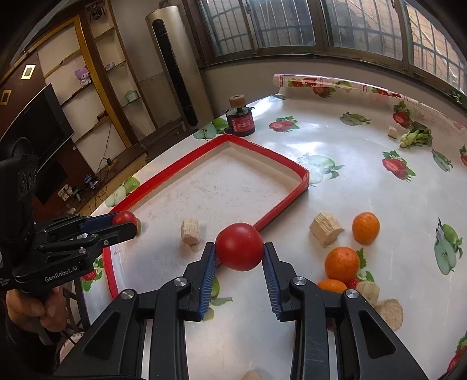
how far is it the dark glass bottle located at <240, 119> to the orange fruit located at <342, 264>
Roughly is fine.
33 centimeters
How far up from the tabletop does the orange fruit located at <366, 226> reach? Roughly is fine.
3 centimeters
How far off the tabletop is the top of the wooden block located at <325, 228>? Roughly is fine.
3 centimeters
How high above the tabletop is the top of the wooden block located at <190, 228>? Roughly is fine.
3 centimeters
